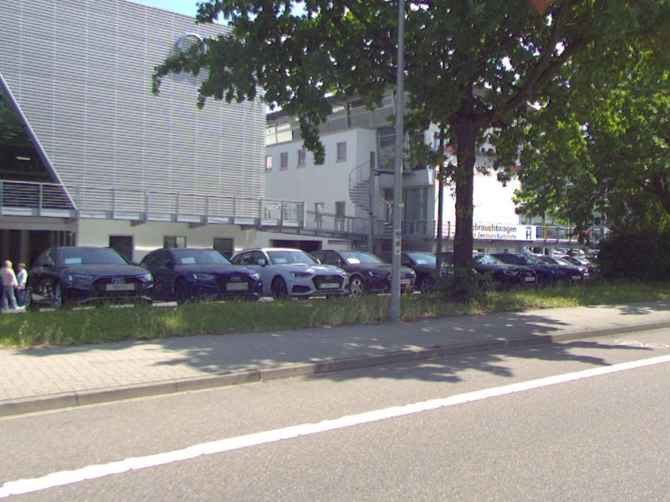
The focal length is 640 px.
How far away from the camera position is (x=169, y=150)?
97.1 ft

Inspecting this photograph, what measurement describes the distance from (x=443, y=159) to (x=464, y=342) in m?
6.15

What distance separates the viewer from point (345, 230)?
42.8m

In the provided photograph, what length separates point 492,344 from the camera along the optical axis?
982 cm

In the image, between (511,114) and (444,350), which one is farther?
(511,114)

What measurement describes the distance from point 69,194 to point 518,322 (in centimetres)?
2137

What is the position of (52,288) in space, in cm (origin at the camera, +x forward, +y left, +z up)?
(1280, 555, -71)

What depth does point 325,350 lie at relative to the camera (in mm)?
8669

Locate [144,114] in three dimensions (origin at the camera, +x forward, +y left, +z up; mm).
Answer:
(28869, 8485, 5889)

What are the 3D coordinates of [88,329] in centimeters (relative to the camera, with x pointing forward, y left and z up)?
(910, 346, -106)

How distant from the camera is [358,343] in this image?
30.0ft

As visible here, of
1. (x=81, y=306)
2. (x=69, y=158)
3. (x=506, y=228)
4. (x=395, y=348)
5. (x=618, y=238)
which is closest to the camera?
(x=395, y=348)

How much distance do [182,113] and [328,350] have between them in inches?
927

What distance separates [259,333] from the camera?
986 cm

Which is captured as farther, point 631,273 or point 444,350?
point 631,273

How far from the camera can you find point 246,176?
31850mm

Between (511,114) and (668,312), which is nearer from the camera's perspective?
(668,312)

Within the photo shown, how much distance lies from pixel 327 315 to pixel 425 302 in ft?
10.9

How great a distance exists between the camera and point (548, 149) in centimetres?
1646

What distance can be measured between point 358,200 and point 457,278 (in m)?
27.8

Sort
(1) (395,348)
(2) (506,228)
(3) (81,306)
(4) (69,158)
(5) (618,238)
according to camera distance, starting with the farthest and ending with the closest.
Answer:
(2) (506,228), (4) (69,158), (5) (618,238), (3) (81,306), (1) (395,348)

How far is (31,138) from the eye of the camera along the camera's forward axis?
2639 centimetres

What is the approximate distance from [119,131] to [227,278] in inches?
666
